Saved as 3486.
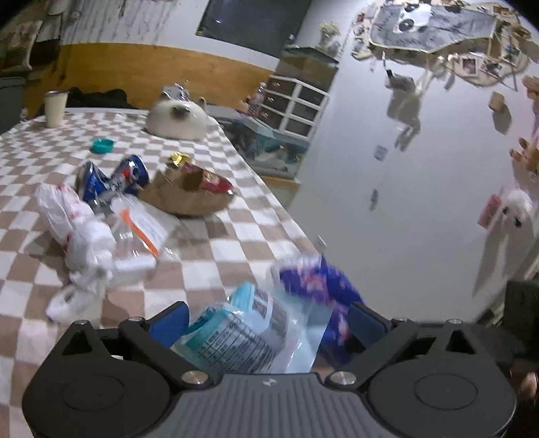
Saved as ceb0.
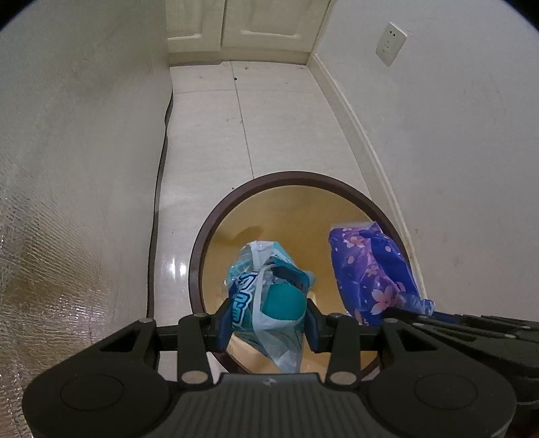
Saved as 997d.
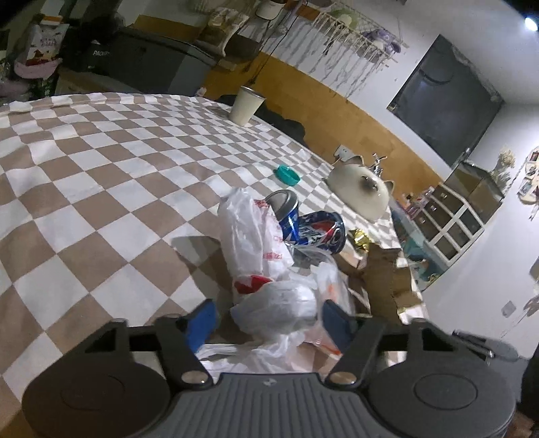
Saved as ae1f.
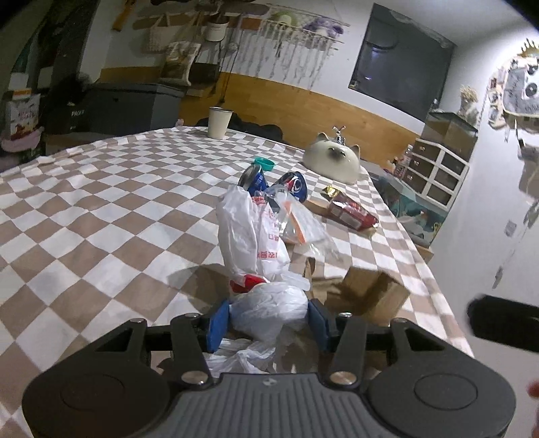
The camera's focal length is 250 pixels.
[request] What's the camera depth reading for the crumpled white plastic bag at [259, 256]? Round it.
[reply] Approx. 15 cm.
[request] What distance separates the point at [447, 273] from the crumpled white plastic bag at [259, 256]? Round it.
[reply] Approx. 118 cm.
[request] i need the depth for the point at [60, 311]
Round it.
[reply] Approx. 13 cm.
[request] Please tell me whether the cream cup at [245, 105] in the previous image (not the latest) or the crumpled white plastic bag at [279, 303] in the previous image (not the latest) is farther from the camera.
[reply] The cream cup.
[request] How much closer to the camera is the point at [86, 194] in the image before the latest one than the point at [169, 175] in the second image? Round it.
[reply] 36 cm.
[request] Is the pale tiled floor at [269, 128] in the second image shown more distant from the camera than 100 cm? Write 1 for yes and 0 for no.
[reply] 0
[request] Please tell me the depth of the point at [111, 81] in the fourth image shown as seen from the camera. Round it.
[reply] Approx. 150 cm.
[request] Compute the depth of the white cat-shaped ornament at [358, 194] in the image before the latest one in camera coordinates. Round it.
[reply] Approx. 57 cm.
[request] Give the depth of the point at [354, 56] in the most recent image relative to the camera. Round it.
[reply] Approx. 124 cm.
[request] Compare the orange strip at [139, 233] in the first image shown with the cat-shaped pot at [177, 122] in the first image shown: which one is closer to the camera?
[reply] The orange strip.
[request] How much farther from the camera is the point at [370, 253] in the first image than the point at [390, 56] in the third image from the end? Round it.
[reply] 50 cm.
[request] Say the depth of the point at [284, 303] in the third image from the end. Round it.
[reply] Approx. 13 cm.
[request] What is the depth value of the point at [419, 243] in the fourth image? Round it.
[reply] Approx. 117 cm.
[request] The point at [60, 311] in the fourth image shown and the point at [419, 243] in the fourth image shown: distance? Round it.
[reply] Approx. 142 cm.
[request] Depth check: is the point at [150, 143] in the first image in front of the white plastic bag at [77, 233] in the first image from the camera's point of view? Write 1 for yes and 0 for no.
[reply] 0
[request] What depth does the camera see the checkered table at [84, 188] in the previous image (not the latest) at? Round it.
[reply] Approx. 17 cm.
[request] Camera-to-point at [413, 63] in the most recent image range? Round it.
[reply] Approx. 120 cm.
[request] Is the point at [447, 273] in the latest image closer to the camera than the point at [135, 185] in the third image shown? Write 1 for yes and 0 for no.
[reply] 0
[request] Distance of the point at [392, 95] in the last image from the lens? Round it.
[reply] Approx. 134 cm.
